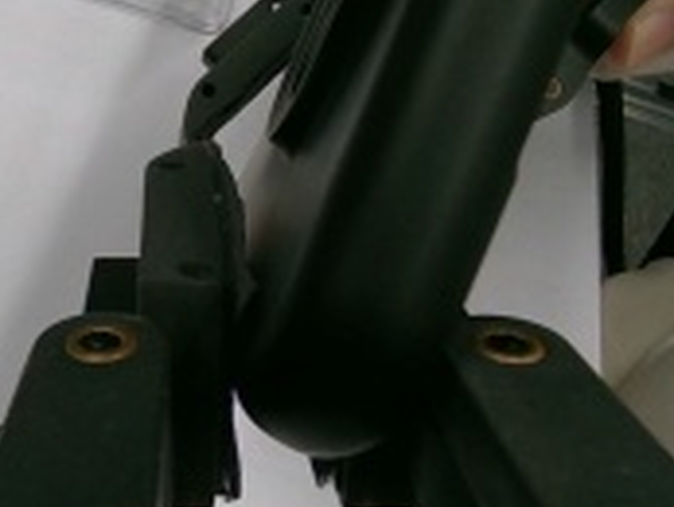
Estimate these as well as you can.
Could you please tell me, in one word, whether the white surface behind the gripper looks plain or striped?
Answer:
Plain
Is the surface at column 672, row 286 or the surface at column 407, row 37 the nearer one?
Answer:
the surface at column 407, row 37
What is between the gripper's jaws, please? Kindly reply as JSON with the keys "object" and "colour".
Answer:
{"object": "long object with a rounded end", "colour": "black"}
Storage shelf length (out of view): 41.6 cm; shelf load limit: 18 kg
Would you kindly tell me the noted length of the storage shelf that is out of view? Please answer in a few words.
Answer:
41.6 cm
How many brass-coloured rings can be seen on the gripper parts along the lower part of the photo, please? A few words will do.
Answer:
Two rings
